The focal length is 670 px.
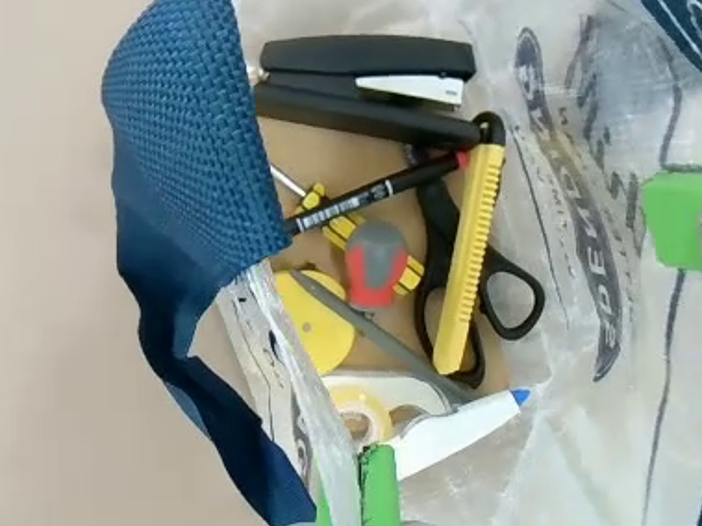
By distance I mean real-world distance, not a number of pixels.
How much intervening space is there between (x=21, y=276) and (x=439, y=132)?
0.254 metres

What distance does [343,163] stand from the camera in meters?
0.380

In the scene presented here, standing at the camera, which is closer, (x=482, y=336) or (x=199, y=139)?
(x=199, y=139)

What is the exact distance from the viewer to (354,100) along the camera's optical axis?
0.356 m

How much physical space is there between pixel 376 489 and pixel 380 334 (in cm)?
25.4

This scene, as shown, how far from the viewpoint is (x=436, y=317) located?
1.270 feet

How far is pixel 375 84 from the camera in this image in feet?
1.178

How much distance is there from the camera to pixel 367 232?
1.223 ft

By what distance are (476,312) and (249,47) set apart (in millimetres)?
203

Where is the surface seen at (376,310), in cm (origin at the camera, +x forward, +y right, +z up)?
(38.8, 1.5, -2.7)

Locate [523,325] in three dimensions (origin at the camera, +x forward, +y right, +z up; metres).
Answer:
(0.377, 0.099, -0.035)

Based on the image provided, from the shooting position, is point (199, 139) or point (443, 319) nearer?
point (199, 139)

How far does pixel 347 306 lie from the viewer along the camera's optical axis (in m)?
0.379

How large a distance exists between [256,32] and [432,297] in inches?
7.29

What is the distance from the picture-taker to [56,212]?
0.364m

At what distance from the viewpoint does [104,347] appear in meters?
0.374

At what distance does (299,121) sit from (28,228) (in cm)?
16.9

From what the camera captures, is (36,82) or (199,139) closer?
(199,139)

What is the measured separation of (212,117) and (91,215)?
290 millimetres

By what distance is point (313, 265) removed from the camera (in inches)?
15.12

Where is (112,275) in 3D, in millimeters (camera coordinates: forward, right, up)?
(372, -138, -5)
